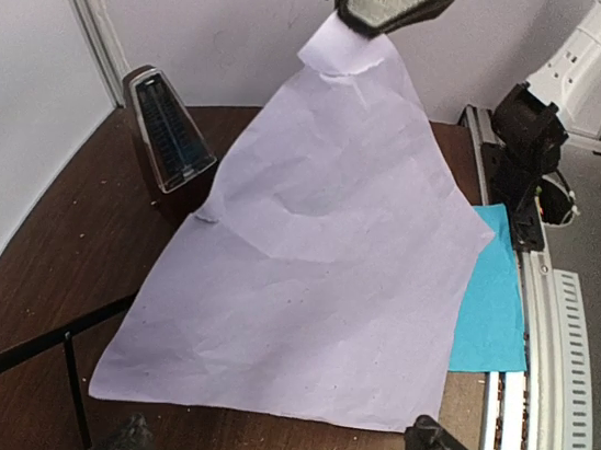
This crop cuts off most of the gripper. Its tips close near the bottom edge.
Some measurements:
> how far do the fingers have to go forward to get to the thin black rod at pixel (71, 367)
13.1cm.
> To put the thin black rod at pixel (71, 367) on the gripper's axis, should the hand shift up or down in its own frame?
Down.
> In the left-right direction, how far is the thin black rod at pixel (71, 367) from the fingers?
Left 16.7cm.
